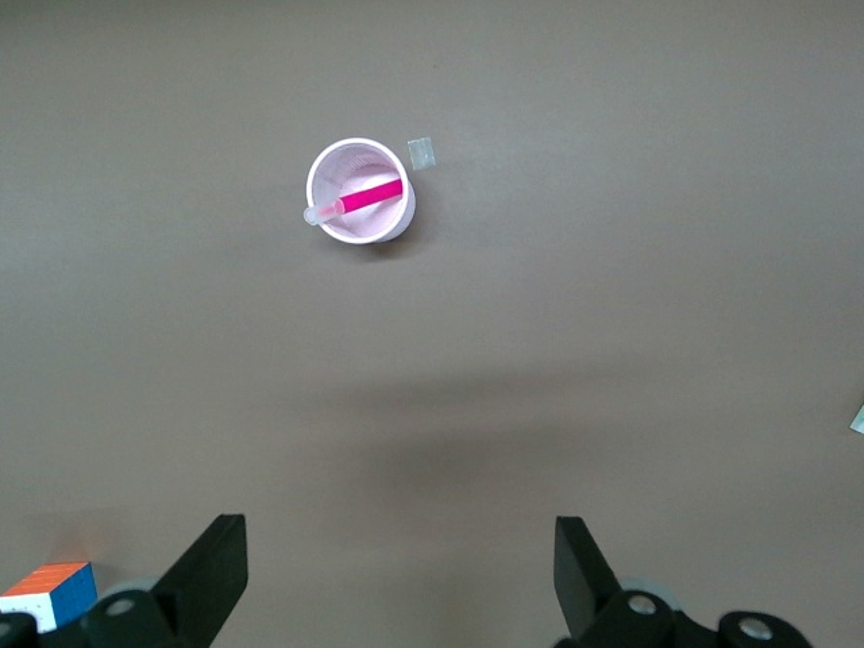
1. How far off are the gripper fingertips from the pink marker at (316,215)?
13.2 inches
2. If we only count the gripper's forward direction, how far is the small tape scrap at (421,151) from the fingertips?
15.4 inches
